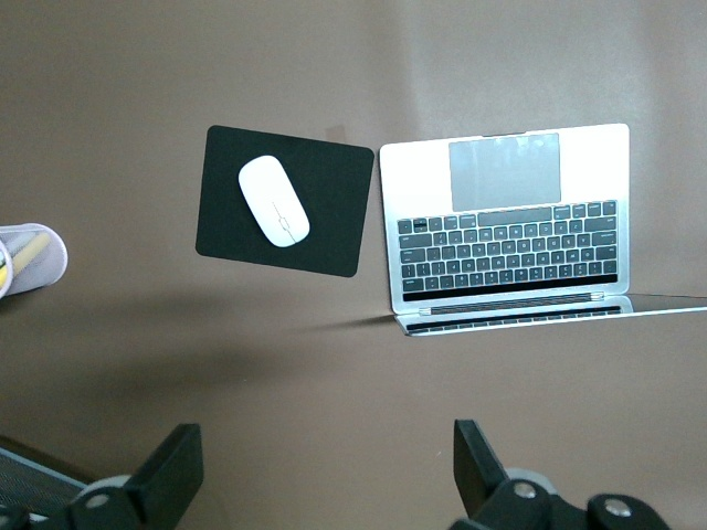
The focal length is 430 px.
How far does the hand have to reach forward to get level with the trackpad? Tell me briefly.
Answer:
370 mm forward.
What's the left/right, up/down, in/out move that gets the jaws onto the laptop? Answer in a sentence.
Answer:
The laptop is 194 mm right, 84 mm up and 373 mm forward.
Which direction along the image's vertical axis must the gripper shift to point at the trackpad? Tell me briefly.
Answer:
Up from the camera's view.
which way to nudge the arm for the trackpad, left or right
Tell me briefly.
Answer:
Confirmed: right.
